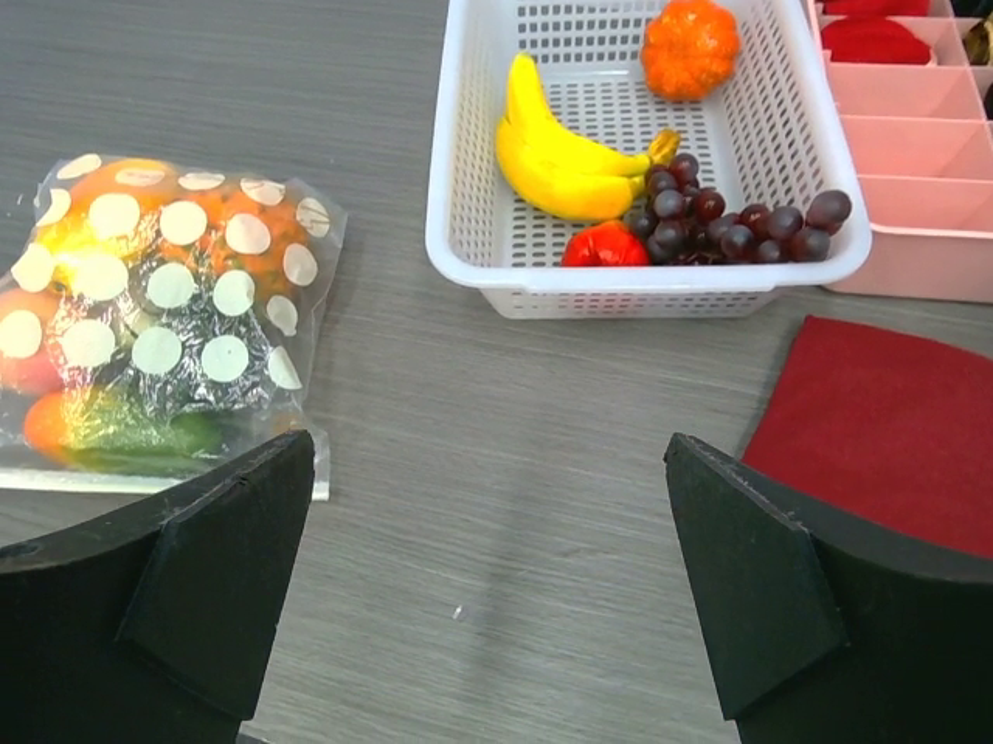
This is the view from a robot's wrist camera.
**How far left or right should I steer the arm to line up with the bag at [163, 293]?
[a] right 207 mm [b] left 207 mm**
b

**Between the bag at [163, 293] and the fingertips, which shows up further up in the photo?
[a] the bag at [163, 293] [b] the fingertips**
a

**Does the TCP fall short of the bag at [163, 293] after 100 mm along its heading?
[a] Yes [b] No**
a

